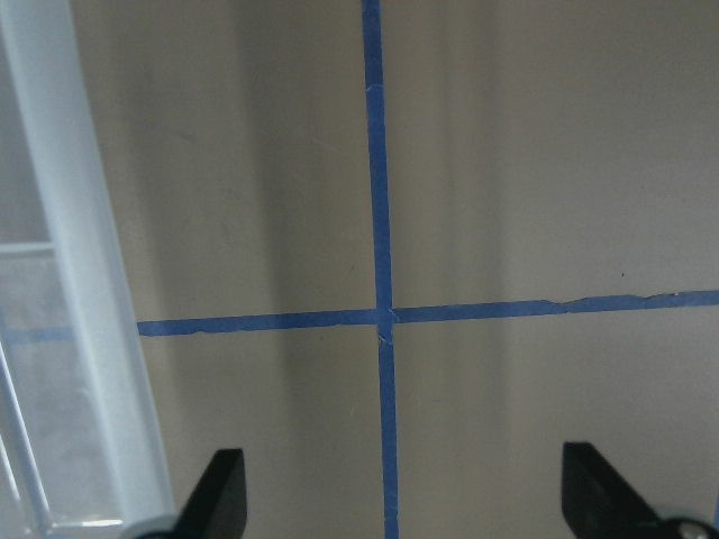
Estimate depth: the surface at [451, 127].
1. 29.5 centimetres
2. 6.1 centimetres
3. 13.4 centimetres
1. 29.5 centimetres
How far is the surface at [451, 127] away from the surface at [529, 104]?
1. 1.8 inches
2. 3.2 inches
1. 1.8 inches
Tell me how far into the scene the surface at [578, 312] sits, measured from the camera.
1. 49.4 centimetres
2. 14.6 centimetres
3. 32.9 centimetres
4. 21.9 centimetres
3. 32.9 centimetres
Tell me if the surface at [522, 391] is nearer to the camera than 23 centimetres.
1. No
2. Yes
1. No
